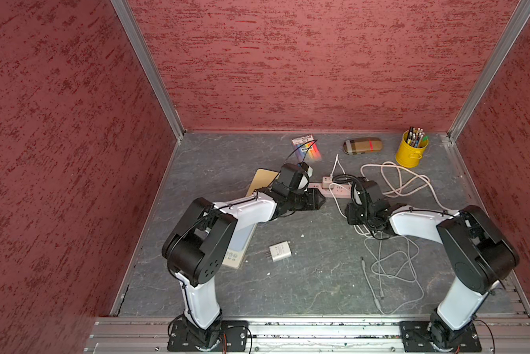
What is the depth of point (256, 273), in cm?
86.0
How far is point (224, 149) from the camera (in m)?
1.176
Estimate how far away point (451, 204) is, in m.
1.022
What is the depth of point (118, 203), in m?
0.864
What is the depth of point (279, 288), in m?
0.837
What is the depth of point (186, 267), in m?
0.487
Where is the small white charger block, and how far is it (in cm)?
(280, 250), 88.2 cm
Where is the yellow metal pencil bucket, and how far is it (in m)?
(408, 155), 1.070 m
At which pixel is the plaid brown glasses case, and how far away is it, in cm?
(350, 146), 114.3 cm
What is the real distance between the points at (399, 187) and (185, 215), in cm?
78.2
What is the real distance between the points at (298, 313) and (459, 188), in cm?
72.9
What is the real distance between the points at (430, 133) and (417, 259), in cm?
58.5
